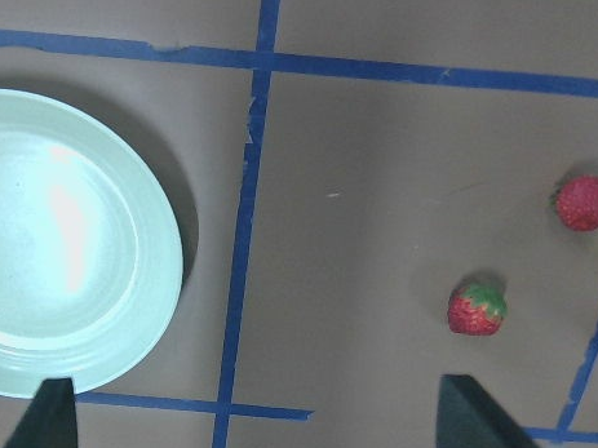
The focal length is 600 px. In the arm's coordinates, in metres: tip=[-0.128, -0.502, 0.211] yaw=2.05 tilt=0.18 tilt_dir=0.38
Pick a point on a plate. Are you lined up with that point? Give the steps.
Plate: pixel (13, 240)
Where the gripper would land: (243, 175)
Gap right in the picture ≈ -0.141 m
Gap up in the picture ≈ -0.039 m
Picture right, in the arm's axes = (cos(yaw), sin(yaw)) = (cos(2.05), sin(2.05)) = (-0.461, 0.887)
Picture up, in the arm's axes = (-sin(yaw), cos(yaw)) = (-0.887, -0.461)
Move = gap right * picture right + gap up * picture up = -0.141 * (-0.461, 0.887) + (-0.039) * (-0.887, -0.461) = (0.100, -0.107) m
Target = tip + move = (-0.128, -0.502) + (0.100, -0.107) = (-0.028, -0.609) m
Distance to move = sqrt(0.100^2 + (-0.107)^2) = 0.146 m
Lined up (within 0.02 m)? 0.146 >= 0.02, so no
